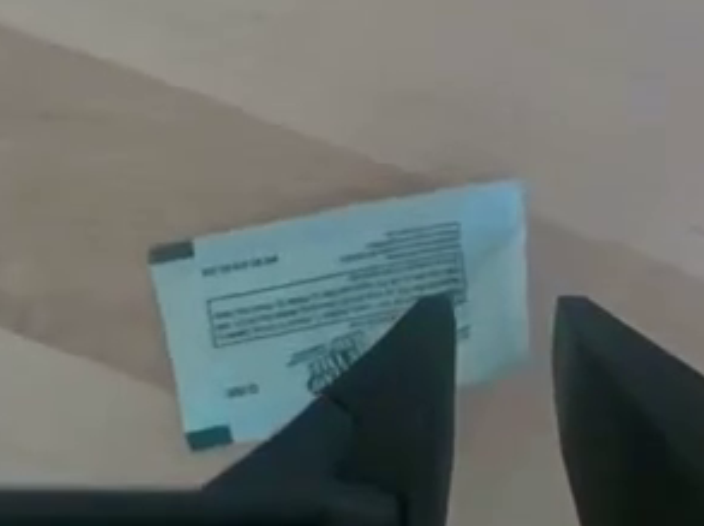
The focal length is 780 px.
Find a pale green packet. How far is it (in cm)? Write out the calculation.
Position in the image: (282, 294)
Edge pixels: (169, 350), (524, 278)
Apparent size = sqrt((524 - 169)**2 + (350 - 278)**2) = 362 px
True size ~ 5.7 cm
Distance from the camera = focal length * true size / apparent size = 780 * 5.7 / 362 = 12.3 cm
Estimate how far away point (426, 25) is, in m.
0.120
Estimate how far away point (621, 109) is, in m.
0.119
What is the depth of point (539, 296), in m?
0.120
